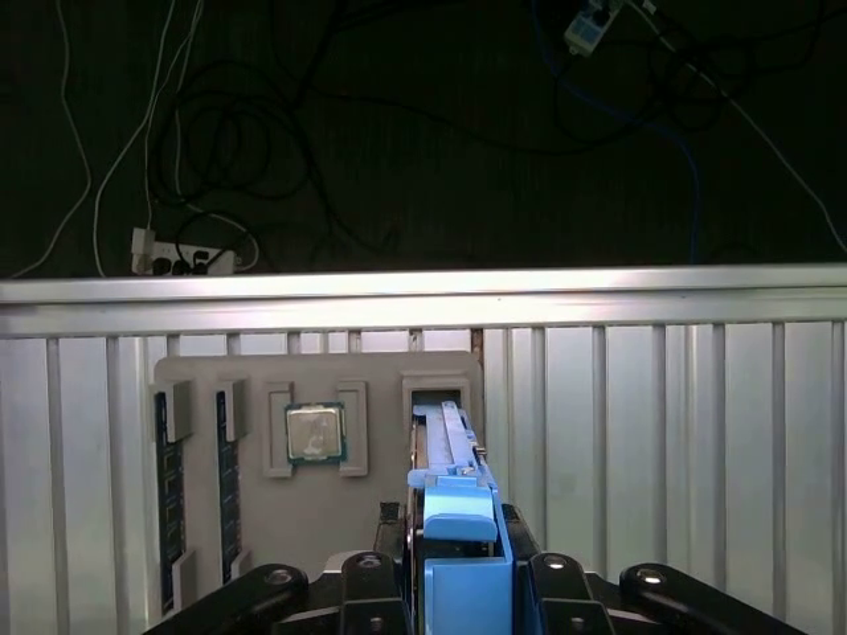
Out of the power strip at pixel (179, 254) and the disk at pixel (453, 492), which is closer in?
The disk is nearer.
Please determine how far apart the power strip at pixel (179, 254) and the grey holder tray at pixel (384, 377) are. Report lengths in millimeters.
That's roughly 989 millimeters.
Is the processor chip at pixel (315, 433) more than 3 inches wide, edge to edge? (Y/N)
N
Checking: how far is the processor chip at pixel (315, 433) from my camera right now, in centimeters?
The depth is 32.0 centimeters.
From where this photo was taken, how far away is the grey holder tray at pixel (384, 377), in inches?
Close to 13.0 inches.
